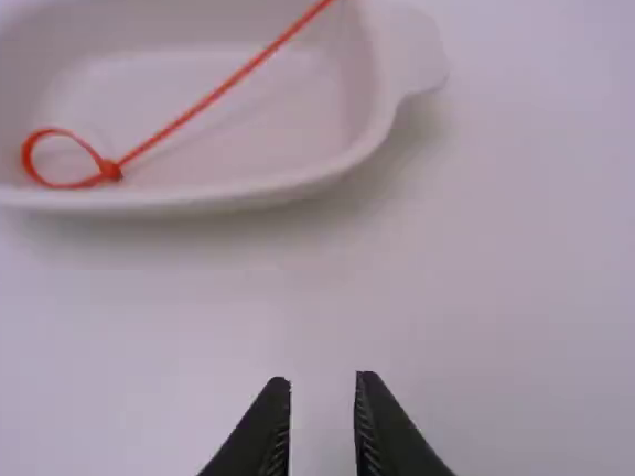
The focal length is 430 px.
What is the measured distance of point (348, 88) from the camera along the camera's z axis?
0.224 m

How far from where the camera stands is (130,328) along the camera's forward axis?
175 mm

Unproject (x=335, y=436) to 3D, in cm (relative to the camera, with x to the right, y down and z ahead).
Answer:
(0.7, 7.1, 15.3)

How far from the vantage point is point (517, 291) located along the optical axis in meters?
0.177

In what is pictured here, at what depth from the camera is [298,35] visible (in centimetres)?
24.1

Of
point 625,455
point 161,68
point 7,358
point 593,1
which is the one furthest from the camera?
point 593,1

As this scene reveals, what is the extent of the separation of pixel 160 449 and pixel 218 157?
0.424 ft

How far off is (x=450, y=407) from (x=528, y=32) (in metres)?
0.223

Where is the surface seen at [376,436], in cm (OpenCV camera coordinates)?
(0.9, 3.1, 6.6)

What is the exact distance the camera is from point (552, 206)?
0.196 m

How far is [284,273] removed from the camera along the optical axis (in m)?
0.184

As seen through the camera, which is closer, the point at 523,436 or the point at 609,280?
the point at 523,436

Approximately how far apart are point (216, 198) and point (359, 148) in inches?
2.20

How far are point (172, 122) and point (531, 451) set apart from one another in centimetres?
20.6

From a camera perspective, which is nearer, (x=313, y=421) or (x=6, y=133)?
(x=313, y=421)

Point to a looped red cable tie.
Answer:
(196,110)

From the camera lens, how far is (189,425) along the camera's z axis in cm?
15.7

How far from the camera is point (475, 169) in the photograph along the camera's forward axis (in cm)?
20.7

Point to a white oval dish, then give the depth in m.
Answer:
(408, 69), 0.180 m
